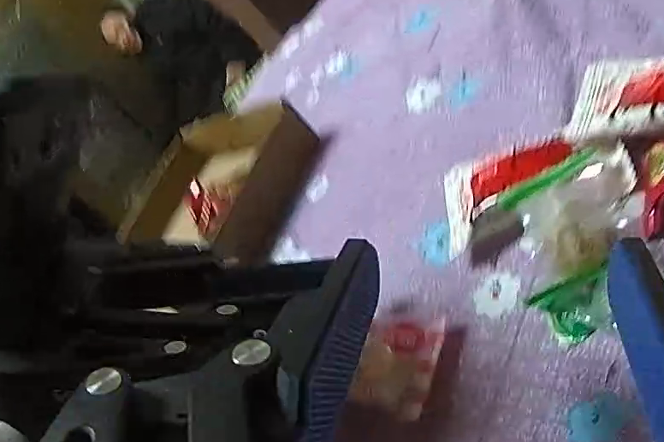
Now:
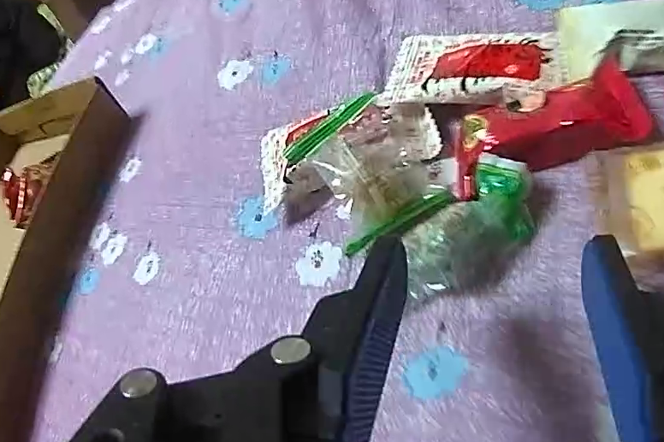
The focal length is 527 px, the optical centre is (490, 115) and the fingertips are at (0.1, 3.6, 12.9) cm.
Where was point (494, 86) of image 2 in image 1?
out of view
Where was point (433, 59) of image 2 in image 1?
[619, 86]
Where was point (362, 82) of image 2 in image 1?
[550, 106]
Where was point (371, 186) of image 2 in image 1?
[567, 232]
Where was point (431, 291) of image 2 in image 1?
[605, 334]
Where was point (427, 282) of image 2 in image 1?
[602, 325]
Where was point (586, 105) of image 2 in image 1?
out of view
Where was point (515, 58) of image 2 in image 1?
out of view
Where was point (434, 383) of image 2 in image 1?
[594, 429]
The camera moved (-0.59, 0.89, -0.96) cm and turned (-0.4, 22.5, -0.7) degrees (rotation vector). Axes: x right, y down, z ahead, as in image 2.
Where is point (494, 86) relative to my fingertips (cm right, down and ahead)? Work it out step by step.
Match in image 1: out of view, so can't triangulate
Depth by eye ≈ 18.9 cm
Right of the camera = (x - centre x) × depth / focal length = (494 - 490) × 18.9 / 527 = 0.1 cm
Down from the camera = (y - centre y) × depth / focal length = (86 - 115) × 18.9 / 527 = -1.0 cm
Offset = (right, down, depth) - fingertips = (0.1, -1.0, 18.9) - (0.1, 3.6, 12.9) = (0.0, -4.6, 6.0) cm
Between the fingers? no
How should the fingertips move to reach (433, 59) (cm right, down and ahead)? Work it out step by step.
Match in image 1: (619, 86)
Lens distortion: too large to triangulate
Depth by eye ≈ 20.9 cm
Right of the camera = (x - centre x) × depth / focal length = (433 - 490) × 20.9 / 527 = -2.3 cm
Down from the camera = (y - centre y) × depth / focal length = (59 - 115) × 20.9 / 527 = -2.2 cm
Offset = (right, down, depth) - fingertips = (-2.3, -2.2, 20.9) - (0.1, 3.6, 12.9) = (-2.4, -5.8, 8.0) cm
Between the fingers? no
